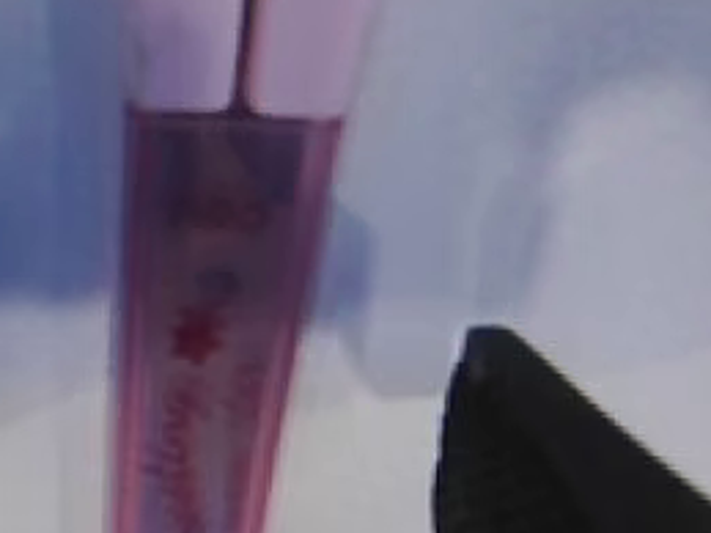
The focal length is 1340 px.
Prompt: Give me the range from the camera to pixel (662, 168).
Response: around 5.1 inches

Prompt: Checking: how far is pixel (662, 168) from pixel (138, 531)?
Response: around 2.4 inches

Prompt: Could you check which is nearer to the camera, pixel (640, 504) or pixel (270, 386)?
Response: pixel (640, 504)

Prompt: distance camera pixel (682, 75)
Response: around 4.9 inches

